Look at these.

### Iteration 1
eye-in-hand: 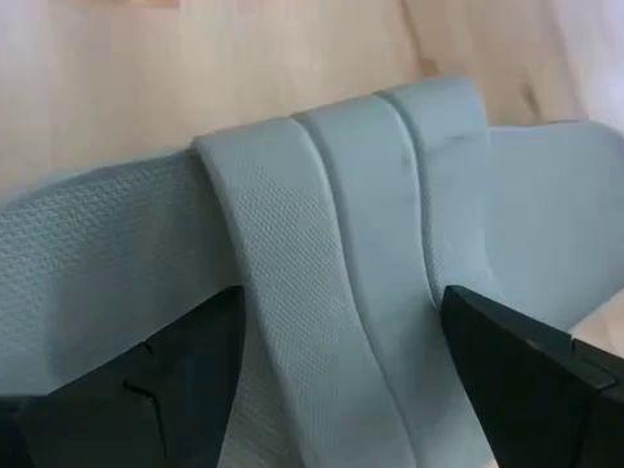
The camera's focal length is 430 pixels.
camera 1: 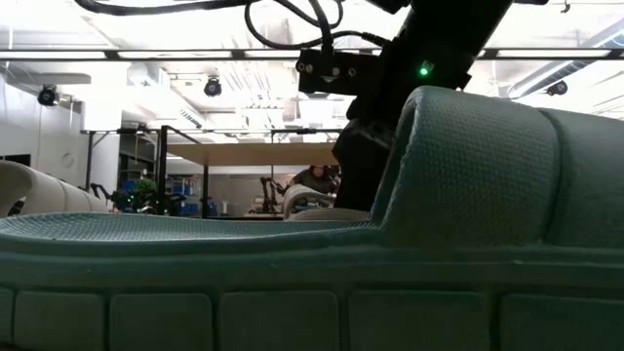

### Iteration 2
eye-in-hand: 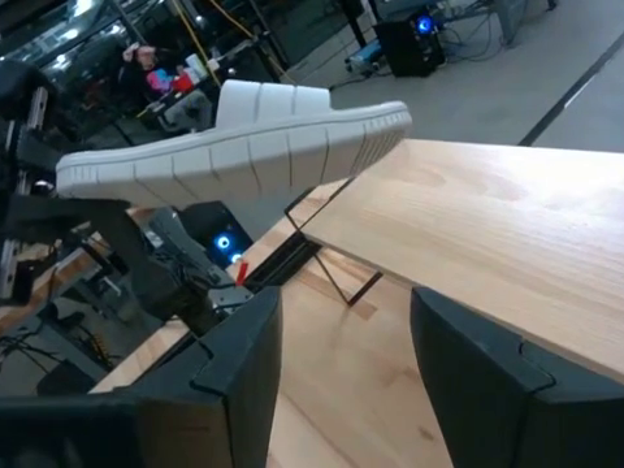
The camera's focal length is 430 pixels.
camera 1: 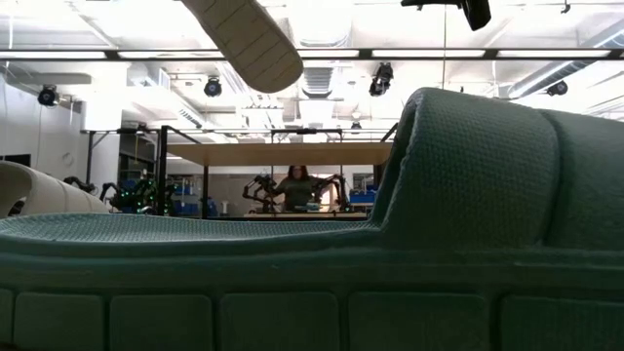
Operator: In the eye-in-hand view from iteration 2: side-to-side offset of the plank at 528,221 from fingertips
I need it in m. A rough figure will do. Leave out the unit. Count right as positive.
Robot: +0.17
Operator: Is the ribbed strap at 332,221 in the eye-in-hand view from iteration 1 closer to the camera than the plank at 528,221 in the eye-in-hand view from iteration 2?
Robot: Yes
